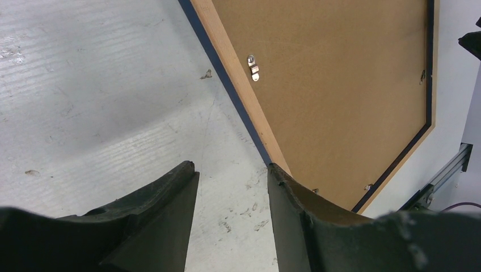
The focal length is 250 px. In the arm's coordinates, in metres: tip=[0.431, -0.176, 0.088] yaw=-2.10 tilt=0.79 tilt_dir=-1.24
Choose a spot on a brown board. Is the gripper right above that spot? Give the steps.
Brown board: at (340, 109)
Spot straight below the gripper: (185, 135)
Error right in the picture ~ 0.195 m
Error up in the picture ~ 0.004 m
Picture right, in the arm's axes = (cos(yaw), sin(yaw)) = (cos(-2.10), sin(-2.10)) = (-0.505, -0.863)
Picture up, in the arm's axes = (-sin(yaw), cos(yaw)) = (0.863, -0.505)
Move = error right * picture right + error up * picture up = 0.195 * (-0.505, -0.863) + 0.004 * (0.863, -0.505) = (-0.095, -0.170) m
Target = tip + move = (0.431, -0.176) + (-0.095, -0.170) = (0.336, -0.346) m
Length of the move = sqrt((-0.095)**2 + (-0.170)**2) = 0.195 m
Lined up (within 0.02 m)? 0.195 >= 0.02, so no
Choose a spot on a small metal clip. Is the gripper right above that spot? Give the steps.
Small metal clip: at (251, 60)
Spot straight below the gripper: (185, 135)
Error right in the picture ~ 0.060 m
Error up in the picture ~ 0.060 m
Picture right, in the arm's axes = (cos(yaw), sin(yaw)) = (cos(-2.10), sin(-2.10)) = (-0.505, -0.863)
Picture up, in the arm's axes = (-sin(yaw), cos(yaw)) = (0.863, -0.505)
Move = error right * picture right + error up * picture up = 0.060 * (-0.505, -0.863) + 0.060 * (0.863, -0.505) = (0.021, -0.082) m
Target = tip + move = (0.431, -0.176) + (0.021, -0.082) = (0.452, -0.258) m
Length of the move = sqrt(0.021**2 + (-0.082)**2) = 0.085 m
Lined up (within 0.02 m)? 0.085 >= 0.02, so no
